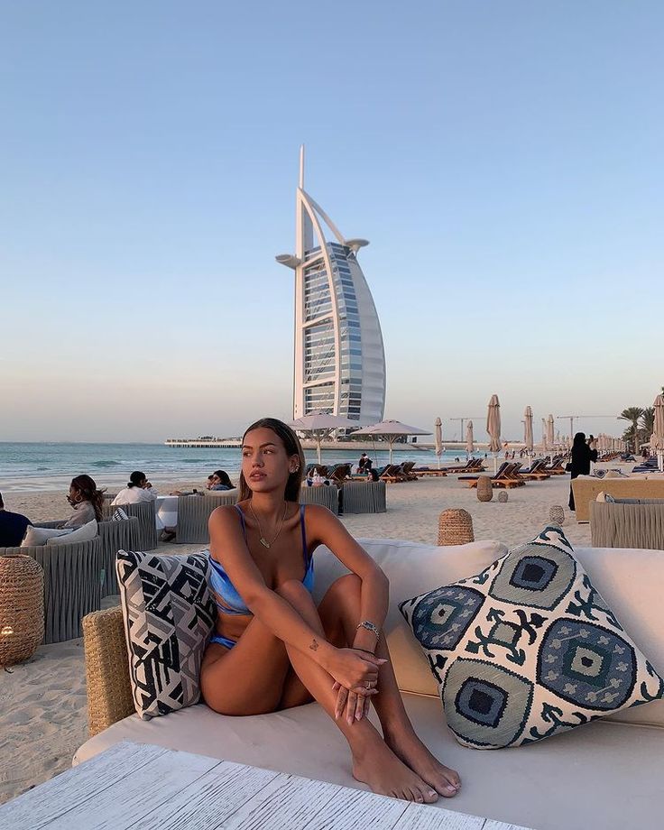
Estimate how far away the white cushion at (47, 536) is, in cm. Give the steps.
Endpoints: (25, 533), (71, 533)
Real span ≈ 27.6 cm
Span in the image = 71 − 25 = 46 px
Focal length ≈ 610 px
Depth = focal length × real span / span in the image = 610 × 27.6 / 46 = 366.0 cm
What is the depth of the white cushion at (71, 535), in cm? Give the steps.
Endpoints: (46, 543), (98, 528)
Real span ≈ 34.1 cm
Span in the image = √((98 − 46)² + (543 − 528)²) = 54 px
Depth = focal length × real span / span in the image = 610 × 34.1 / 54 = 385.2 cm
